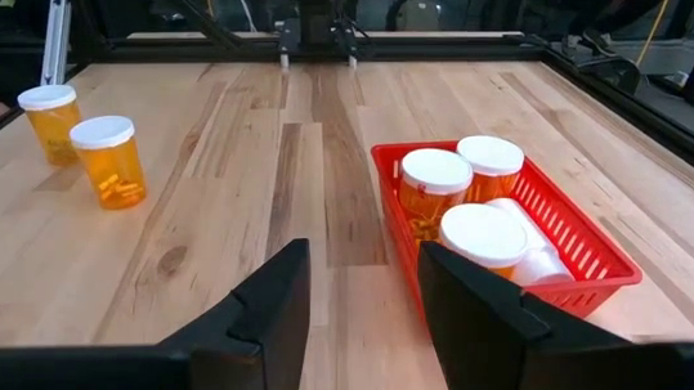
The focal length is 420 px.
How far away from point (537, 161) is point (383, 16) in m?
3.247

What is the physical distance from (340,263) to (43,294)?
197 millimetres

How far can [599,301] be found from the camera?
0.225 metres

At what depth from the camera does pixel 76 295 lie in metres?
0.264

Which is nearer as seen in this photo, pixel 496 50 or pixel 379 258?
pixel 379 258

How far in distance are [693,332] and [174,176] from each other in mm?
399

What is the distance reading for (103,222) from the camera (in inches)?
12.77

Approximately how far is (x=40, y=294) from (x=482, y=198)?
30.0 centimetres

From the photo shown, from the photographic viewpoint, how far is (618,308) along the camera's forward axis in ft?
0.892

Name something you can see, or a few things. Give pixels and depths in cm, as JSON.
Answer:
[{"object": "basket", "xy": [554, 222], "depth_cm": 27.3}]

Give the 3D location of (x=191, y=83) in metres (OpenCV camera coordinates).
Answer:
(-0.219, -0.158, 0.574)

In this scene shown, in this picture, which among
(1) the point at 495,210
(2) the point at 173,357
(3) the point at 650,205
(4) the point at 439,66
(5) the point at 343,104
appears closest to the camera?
(2) the point at 173,357

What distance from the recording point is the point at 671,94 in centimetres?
281.4

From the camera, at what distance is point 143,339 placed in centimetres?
24.0

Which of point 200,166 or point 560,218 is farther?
point 200,166

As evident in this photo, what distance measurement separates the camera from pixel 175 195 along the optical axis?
1.175 feet

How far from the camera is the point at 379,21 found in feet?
10.991

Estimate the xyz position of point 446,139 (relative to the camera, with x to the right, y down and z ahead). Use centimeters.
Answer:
(10.6, -6.0, 45.5)
